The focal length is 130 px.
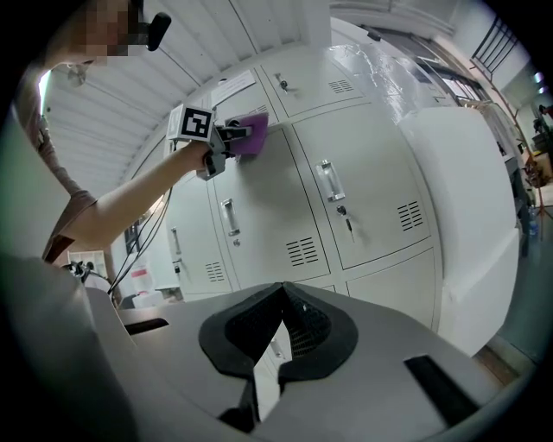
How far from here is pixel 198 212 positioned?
1.321 feet

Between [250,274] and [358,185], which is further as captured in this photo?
[250,274]

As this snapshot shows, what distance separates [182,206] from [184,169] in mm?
266

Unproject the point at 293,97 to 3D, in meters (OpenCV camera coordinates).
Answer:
(0.040, -0.392, 0.331)

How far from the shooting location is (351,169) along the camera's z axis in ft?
0.935

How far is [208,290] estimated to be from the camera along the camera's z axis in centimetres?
38.4

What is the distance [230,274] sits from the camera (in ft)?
1.188

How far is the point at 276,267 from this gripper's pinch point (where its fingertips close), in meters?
0.231

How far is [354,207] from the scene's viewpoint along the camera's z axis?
28.1 cm

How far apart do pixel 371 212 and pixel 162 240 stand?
241.5cm

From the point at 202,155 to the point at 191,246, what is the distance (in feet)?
1.059

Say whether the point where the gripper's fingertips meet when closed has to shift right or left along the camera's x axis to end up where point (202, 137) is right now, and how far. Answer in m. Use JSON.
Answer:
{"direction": "left", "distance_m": 0.143}

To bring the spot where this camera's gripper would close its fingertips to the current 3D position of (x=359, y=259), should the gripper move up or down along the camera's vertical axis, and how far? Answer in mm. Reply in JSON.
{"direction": "down", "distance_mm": 42}

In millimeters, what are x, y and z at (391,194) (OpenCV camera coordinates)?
(267, -59, 256)

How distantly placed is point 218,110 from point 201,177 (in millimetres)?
373

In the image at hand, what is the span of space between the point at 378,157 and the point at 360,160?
49mm

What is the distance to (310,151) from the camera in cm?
31.3

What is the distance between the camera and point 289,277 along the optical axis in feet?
1.034

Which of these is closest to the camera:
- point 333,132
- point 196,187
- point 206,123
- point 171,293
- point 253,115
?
point 206,123

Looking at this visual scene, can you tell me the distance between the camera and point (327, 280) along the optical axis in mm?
291

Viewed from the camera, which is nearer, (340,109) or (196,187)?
(340,109)

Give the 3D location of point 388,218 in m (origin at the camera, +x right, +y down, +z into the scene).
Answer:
(0.254, -0.001, 0.258)

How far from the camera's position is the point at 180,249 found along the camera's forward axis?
0.426 m

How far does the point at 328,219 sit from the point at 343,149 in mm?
184

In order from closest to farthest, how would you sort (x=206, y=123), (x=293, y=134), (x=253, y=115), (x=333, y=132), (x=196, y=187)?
1. (x=206, y=123)
2. (x=253, y=115)
3. (x=333, y=132)
4. (x=293, y=134)
5. (x=196, y=187)

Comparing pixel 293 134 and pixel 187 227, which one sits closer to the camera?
pixel 293 134

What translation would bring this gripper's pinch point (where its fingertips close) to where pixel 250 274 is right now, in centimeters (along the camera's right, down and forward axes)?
(-7.9, 10.1, 23.8)
